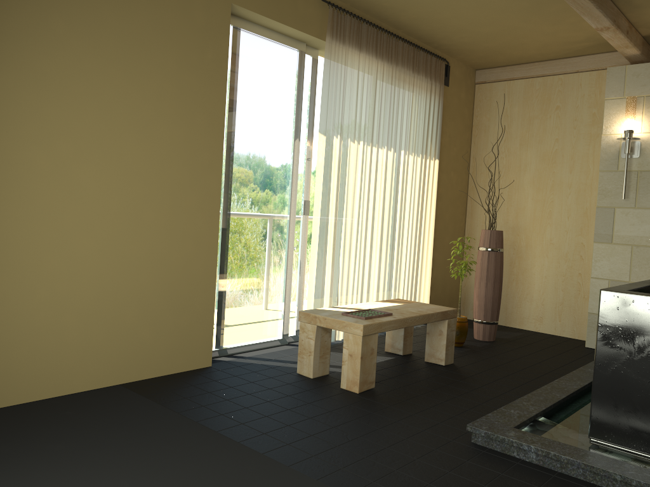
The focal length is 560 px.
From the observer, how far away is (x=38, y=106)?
2726 millimetres

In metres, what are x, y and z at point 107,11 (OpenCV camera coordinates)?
(-1.14, -1.17, 2.95)

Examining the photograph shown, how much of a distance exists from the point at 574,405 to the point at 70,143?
3107 millimetres

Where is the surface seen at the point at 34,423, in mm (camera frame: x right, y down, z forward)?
(-1306, 851, 2532)

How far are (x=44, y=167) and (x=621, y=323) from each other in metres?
2.83

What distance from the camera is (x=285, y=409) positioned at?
2.90m

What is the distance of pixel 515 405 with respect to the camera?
116 inches

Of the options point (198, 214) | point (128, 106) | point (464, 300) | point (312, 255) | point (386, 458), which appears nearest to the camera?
point (386, 458)

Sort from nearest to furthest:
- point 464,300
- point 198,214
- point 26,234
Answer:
point 26,234 → point 198,214 → point 464,300

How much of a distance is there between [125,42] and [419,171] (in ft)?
9.79

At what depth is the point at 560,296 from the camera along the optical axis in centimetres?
538

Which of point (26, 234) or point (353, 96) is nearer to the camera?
point (26, 234)

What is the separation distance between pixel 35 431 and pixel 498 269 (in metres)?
3.74

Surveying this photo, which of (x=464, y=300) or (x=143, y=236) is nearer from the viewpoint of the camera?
(x=143, y=236)

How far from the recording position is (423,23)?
4675 millimetres

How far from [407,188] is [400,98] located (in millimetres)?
796

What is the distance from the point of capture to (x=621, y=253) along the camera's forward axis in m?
4.73

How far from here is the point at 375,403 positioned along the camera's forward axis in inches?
122

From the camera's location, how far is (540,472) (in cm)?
235

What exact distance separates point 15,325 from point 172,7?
6.30 feet

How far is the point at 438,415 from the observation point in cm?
297

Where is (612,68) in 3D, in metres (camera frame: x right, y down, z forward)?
(2.45, -1.42, 4.80)
